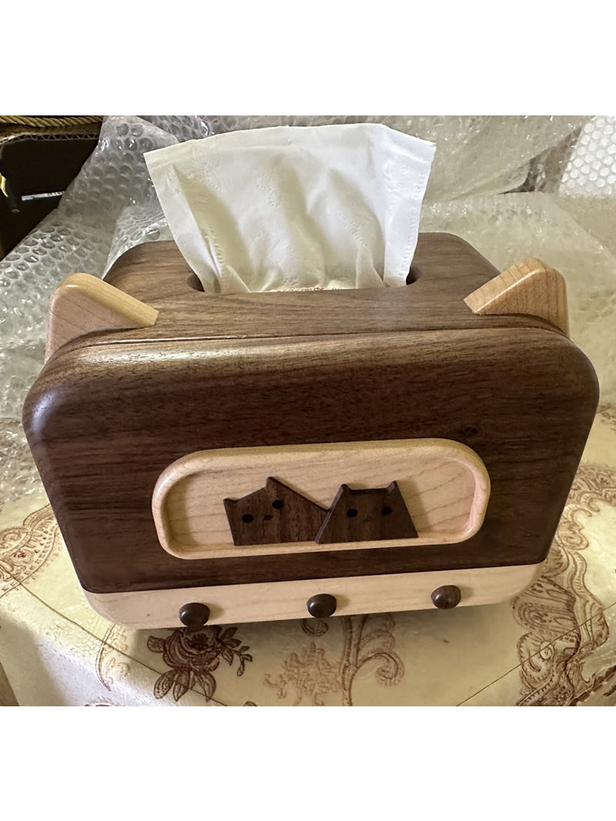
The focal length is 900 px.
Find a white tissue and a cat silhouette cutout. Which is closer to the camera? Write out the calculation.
White tissue: at (295, 205), depth ≈ 40.2 cm
Cat silhouette cutout: at (367, 516), depth ≈ 35.4 cm
Comparison: 35.4 < 40.2
Answer: cat silhouette cutout
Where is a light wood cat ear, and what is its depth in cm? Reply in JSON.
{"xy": [92, 310], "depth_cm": 33.2}
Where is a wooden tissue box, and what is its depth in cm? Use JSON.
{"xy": [307, 439], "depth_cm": 33.6}
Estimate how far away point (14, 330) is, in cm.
51.4
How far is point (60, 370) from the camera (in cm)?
32.3
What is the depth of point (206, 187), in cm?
38.9
